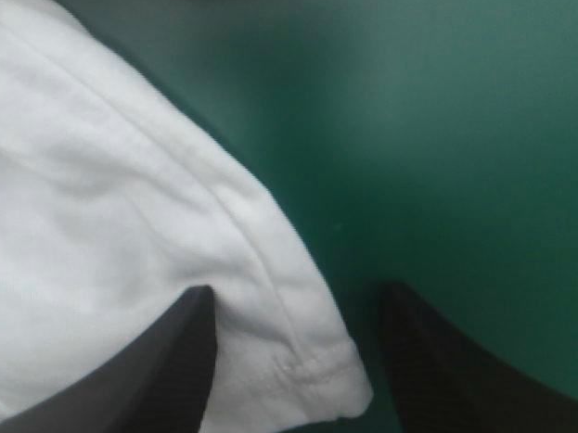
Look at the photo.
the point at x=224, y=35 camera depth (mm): 103
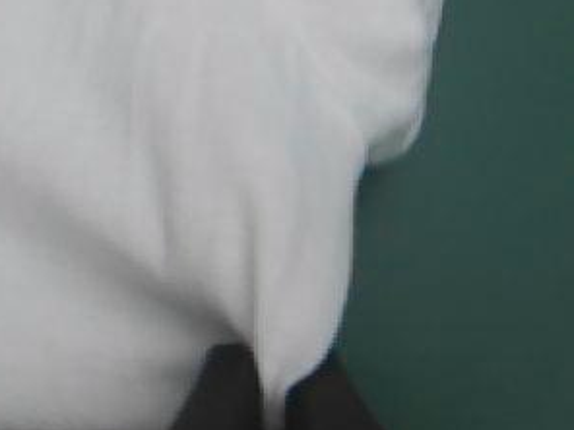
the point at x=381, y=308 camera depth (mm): 218
